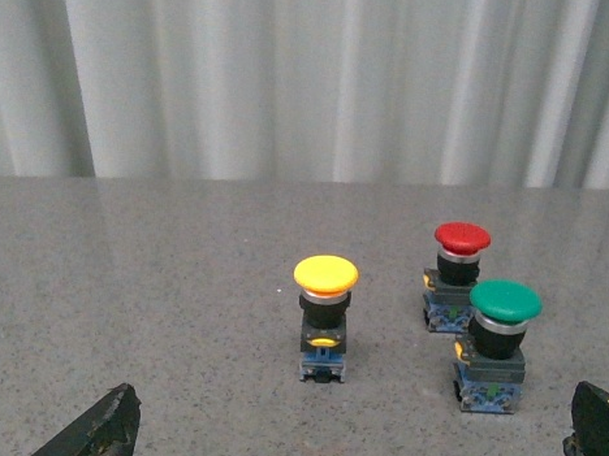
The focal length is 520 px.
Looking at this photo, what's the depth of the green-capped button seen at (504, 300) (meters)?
0.273
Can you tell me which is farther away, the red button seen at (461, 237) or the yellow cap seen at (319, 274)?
red button
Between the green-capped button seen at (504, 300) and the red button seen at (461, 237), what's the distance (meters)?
0.091
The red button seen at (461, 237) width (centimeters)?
3.5
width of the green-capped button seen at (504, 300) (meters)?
0.036
